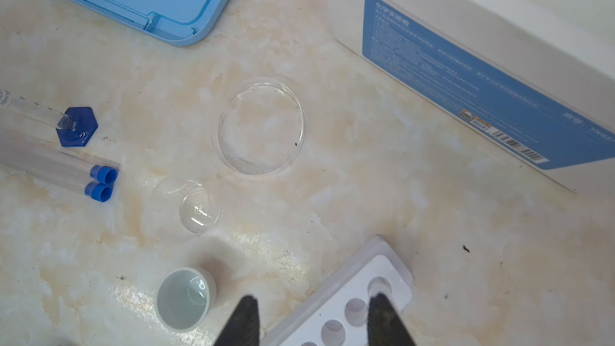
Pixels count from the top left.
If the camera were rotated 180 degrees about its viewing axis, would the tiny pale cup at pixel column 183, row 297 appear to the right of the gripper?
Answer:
yes
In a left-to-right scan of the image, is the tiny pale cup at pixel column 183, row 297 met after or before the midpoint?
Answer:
before
